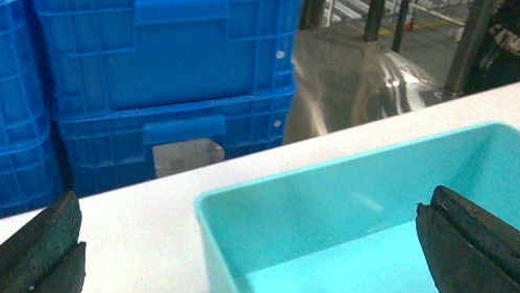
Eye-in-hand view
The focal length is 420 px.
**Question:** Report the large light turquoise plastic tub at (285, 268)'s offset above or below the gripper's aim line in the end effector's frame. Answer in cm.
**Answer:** Down 25.1 cm

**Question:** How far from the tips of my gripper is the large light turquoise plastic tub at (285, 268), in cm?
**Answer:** 31.0 cm

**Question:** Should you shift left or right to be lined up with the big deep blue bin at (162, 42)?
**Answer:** Left

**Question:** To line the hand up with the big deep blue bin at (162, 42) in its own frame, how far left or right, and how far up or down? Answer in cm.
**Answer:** Left 7.1 cm / down 11.6 cm

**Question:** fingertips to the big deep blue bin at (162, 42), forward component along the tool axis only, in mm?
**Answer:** 377 mm

